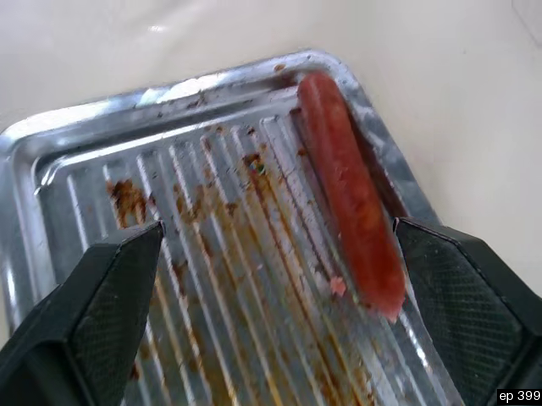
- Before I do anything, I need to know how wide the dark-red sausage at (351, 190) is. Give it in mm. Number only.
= 21
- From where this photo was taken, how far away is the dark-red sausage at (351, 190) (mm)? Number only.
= 133
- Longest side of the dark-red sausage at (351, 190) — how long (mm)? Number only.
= 114
